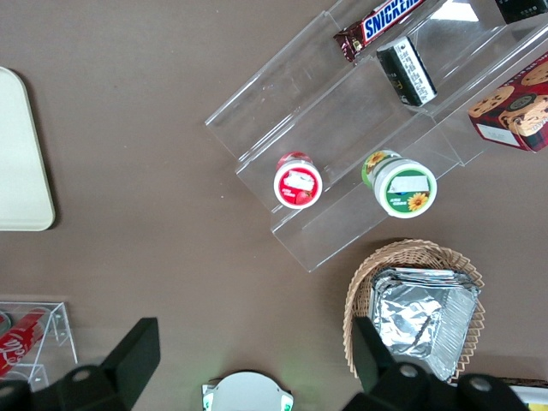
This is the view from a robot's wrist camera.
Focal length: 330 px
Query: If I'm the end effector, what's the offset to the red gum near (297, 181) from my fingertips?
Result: right: 3.0 cm, up: 5.2 cm, forward: 22.2 cm
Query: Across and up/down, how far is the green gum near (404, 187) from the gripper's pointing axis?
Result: right: 12.6 cm, up: 5.1 cm
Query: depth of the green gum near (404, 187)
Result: roughly 30.5 cm
